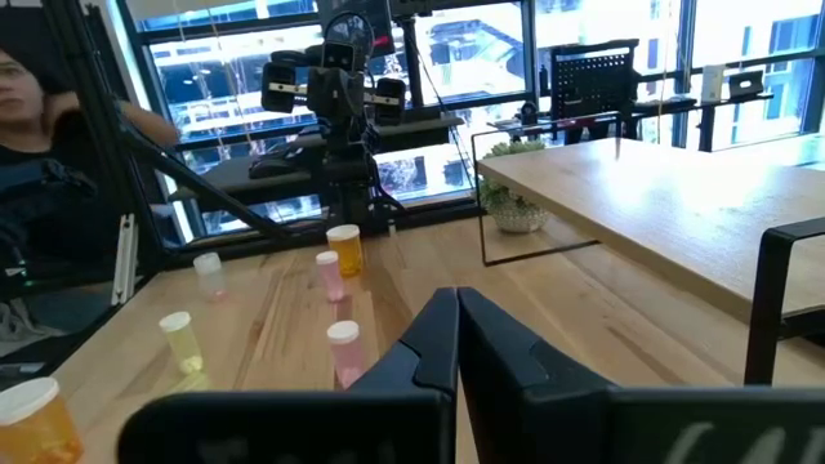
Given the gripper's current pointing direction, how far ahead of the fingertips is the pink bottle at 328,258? About 0.379 m.
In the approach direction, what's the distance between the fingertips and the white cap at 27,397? About 0.150 m.
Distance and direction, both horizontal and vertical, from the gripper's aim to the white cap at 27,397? Left by 0.305 m, then down by 0.169 m.
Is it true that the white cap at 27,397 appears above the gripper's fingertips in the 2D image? No.
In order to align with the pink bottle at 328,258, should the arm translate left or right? Left.
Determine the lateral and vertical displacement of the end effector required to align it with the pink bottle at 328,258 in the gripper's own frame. Left by 0.127 m, then down by 0.157 m.
